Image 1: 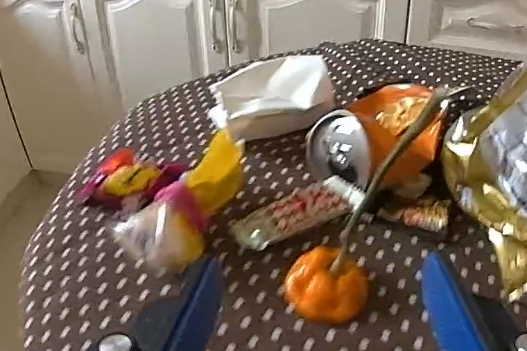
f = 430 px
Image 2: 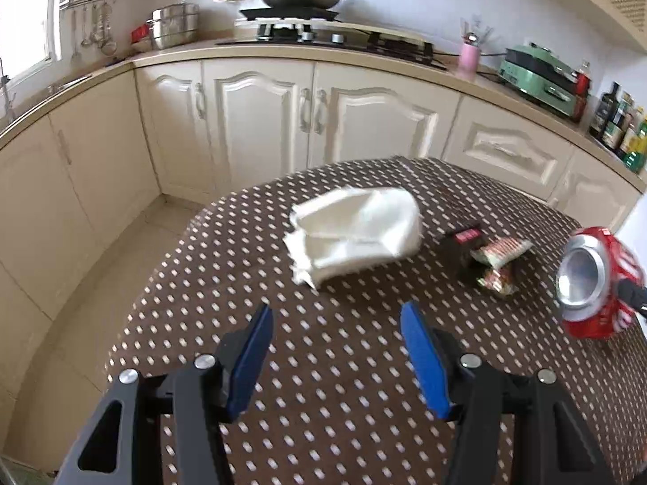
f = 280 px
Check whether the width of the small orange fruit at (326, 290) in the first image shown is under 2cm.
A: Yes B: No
B
